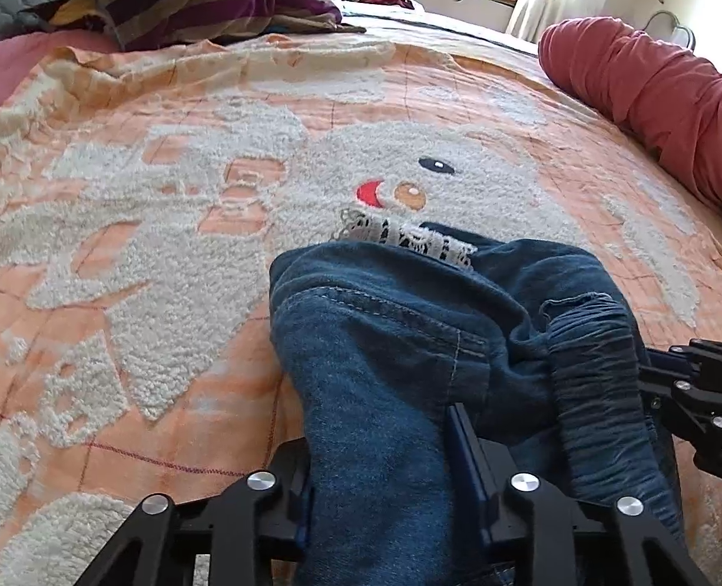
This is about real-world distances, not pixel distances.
the point at (89,292) distance from the point at (249,375):
12.3 cm
camera depth of the point at (646,471):
8.4 cm
viewer distance to the point at (352,129):
32.3 cm
the point at (452,167) observed depth:
29.8 cm
distance camera to the point at (389,270):
14.2 cm
foreground pick, the point at (249,375) vs the point at (225,308):
the point at (249,375)
